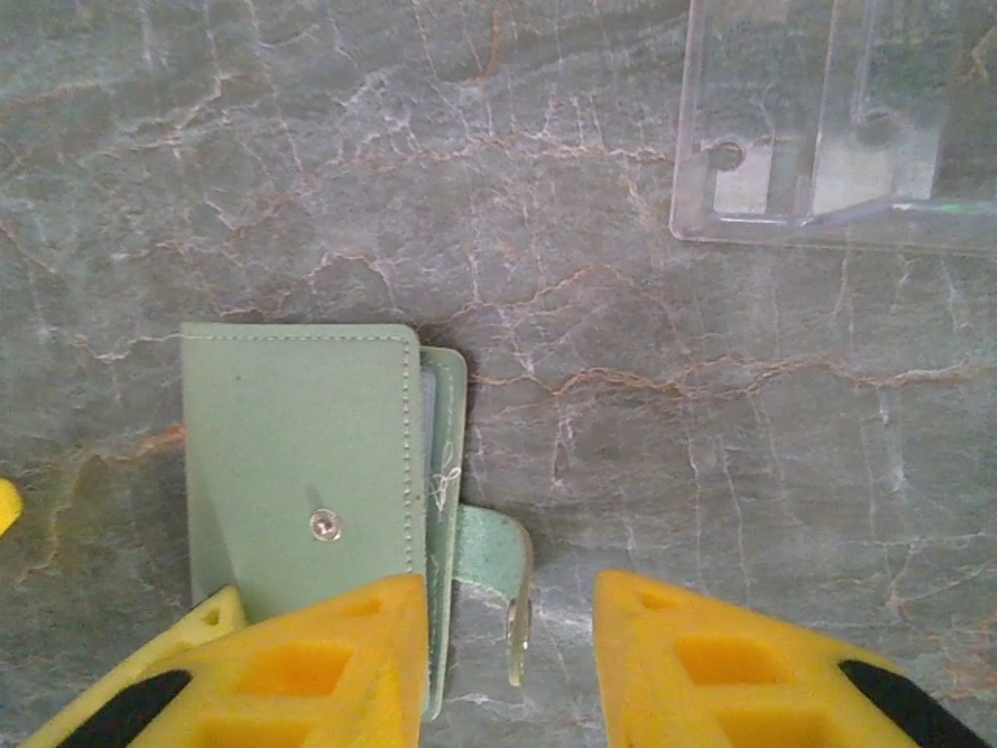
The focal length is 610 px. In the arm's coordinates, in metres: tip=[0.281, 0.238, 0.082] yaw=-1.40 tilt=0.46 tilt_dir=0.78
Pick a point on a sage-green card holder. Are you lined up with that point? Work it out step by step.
Sage-green card holder: at (323, 479)
Going straight down, the gripper lands at: (576, 485)
Error right in the image ≈ -0.062 m
Error up in the image ≈ 0.001 m
Image right, in the arm's axes = (cos(yaw), sin(yaw)) = (cos(-1.40), sin(-1.40)) = (0.170, -0.985)
Image up, in the arm's axes = (-sin(yaw), cos(yaw)) = (0.985, 0.170)
Move = error right × image right + error up × image up = -0.062 × (0.170, -0.985) + 0.001 × (0.985, 0.170) = (-0.010, 0.061) m
New position = tip + move = (0.281, 0.238) + (-0.010, 0.061) = (0.271, 0.299) m
Length of the move = √((-0.010)² + 0.061²) = 0.062 m
Lined up (within 0.02 m)? 0.062 ≥ 0.02, so no
